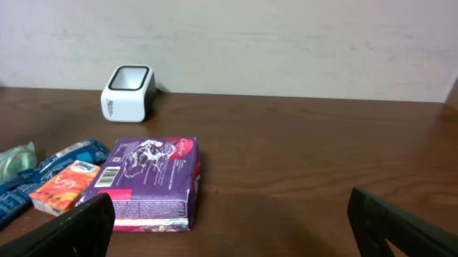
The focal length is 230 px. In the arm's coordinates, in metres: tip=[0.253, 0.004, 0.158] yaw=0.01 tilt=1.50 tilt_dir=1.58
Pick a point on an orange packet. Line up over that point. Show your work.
Orange packet: at (56, 196)
Spot straight below the gripper: below the picture
Error right in the picture ≈ -0.201 m
Error up in the picture ≈ 0.131 m
Picture right, in the arm's axes = (cos(yaw), sin(yaw)) = (cos(0.01), sin(0.01)) = (1.000, 0.010)
Picture up, in the arm's axes = (-sin(yaw), cos(yaw)) = (-0.010, 1.000)
Move = error right × picture right + error up × picture up = -0.201 × (1.000, 0.010) + 0.131 × (-0.010, 1.000) = (-0.202, 0.129) m
Goal = tip + move = (0.253, 0.004) + (-0.202, 0.129) = (0.051, 0.133) m
Length of the move = √((-0.202)² + 0.129²) = 0.240 m
Lined up already (within 0.02 m)? 0.240 ≥ 0.02, so no
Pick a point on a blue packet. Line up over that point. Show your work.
Blue packet: at (88, 150)
Spot straight below the gripper: below the picture
Error right in the picture ≈ -0.209 m
Error up in the picture ≈ 0.220 m
Picture right, in the arm's axes = (cos(yaw), sin(yaw)) = (cos(0.01), sin(0.01)) = (1.000, 0.010)
Picture up, in the arm's axes = (-sin(yaw), cos(yaw)) = (-0.010, 1.000)
Move = error right × picture right + error up × picture up = -0.209 × (1.000, 0.010) + 0.220 × (-0.010, 1.000) = (-0.211, 0.218) m
Goal = tip + move = (0.253, 0.004) + (-0.211, 0.218) = (0.042, 0.222) m
Length of the move = √((-0.211)² + 0.218²) = 0.303 m
Lined up already (within 0.02 m)? 0.303 ≥ 0.02, so no
